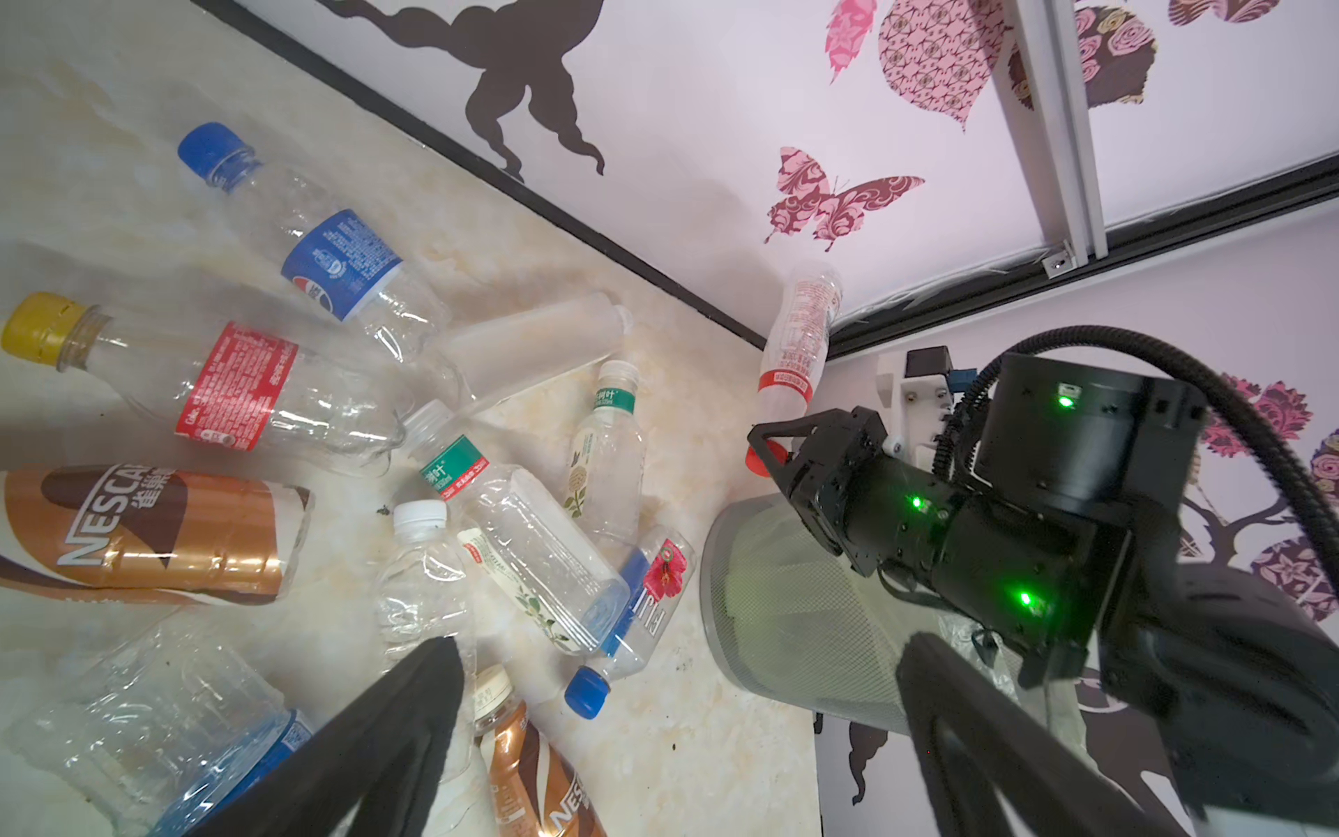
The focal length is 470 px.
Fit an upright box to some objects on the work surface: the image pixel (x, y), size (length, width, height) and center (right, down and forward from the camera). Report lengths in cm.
plastic bottle green label: [452, 471]; [3.0, 2.7, 4.7]; [-16.1, 3.5, 34.1] cm
plastic bottle blue cap: [586, 693]; [2.6, 2.4, 4.2]; [-7.6, 20.2, 38.5] cm

